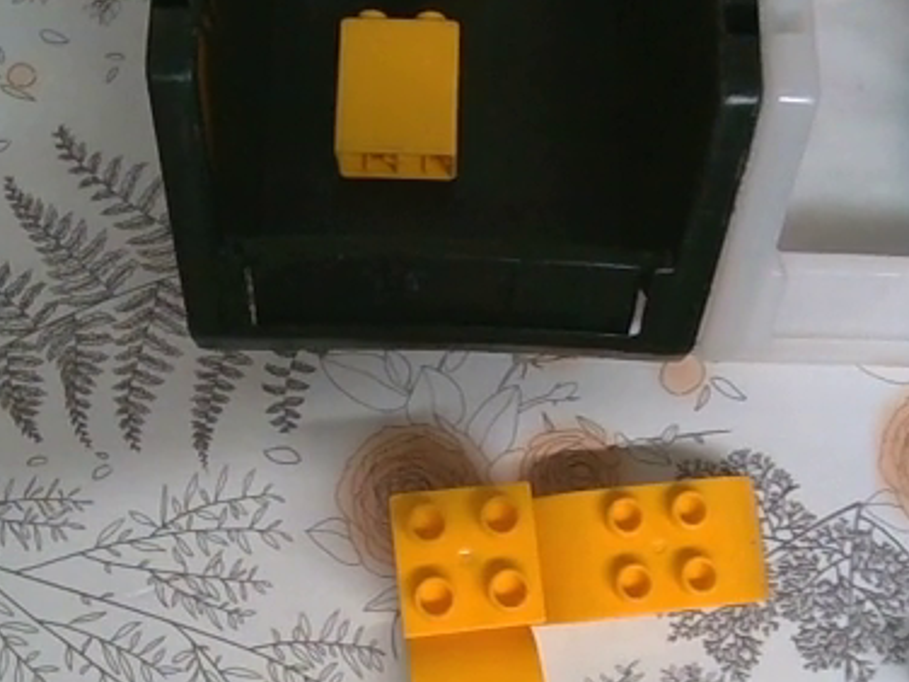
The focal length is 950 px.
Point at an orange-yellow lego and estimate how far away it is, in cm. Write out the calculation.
Pixel: (397, 66)
Edge pixels: (394, 176), (399, 19)
Size in the image = √((399 − 394)² + (176 − 19)²) = 157 px
Real size ≈ 4.2 cm
Distance = focal length × real size ÷ size in the image = 950 × 4.2 ÷ 157 = 25.4 cm
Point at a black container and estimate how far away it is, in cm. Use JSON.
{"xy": [608, 6], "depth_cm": 27.0}
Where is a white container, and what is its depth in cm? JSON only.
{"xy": [849, 264], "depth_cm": 21.5}
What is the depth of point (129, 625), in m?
0.237
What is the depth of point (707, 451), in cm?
25.5
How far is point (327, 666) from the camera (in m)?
0.239
